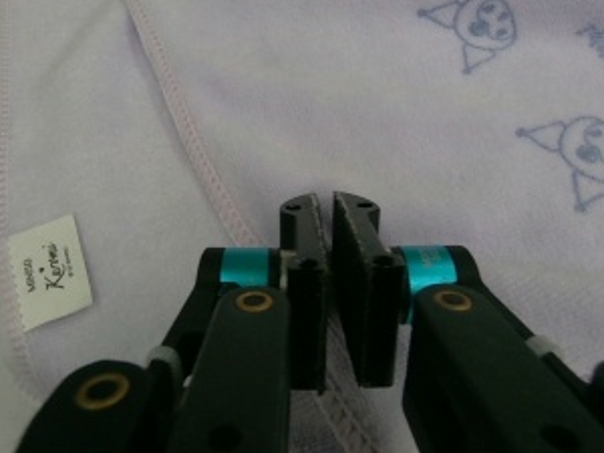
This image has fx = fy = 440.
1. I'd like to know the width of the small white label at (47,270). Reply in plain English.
The physical width of the small white label at (47,270) comes out to 0.020 metres.
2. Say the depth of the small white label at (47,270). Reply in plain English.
The range from the camera to the small white label at (47,270) is 0.120 metres.
